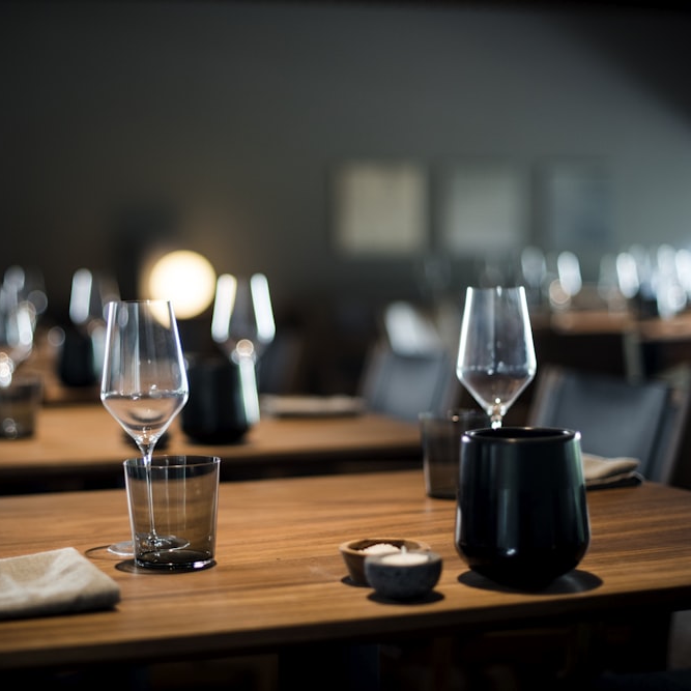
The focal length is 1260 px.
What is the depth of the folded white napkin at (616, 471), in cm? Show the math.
Edge pixels: (583, 471), (639, 465)
Actual size ≈ 7.5 cm
Apparent size = √((639 - 583)² + (471 - 465)²) = 56 px
Distance from the camera = focal length × actual size / apparent size = 1260 × 7.5 / 56 = 168.8 cm
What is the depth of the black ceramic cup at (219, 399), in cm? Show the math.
Edge pixels: (214, 354), (214, 445)
Actual size ≈ 16.0 cm
Apparent size = 445 - 354 = 91 px
Distance from the camera = focal length × actual size / apparent size = 1260 × 16.0 / 91 = 221.5 cm
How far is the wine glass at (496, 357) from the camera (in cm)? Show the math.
Edge pixels: (498, 286), (497, 427)
Actual size ≈ 17.9 cm
Apparent size = √((498 - 497)² + (427 - 286)²) = 141 px
Distance from the camera = focal length × actual size / apparent size = 1260 × 17.9 / 141 = 160.0 cm
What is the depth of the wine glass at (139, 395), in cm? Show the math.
Edge pixels: (147, 300), (147, 469)
Actual size ≈ 18.1 cm
Apparent size = 469 - 300 = 169 px
Distance from the camera = focal length × actual size / apparent size = 1260 × 18.1 / 169 = 134.9 cm
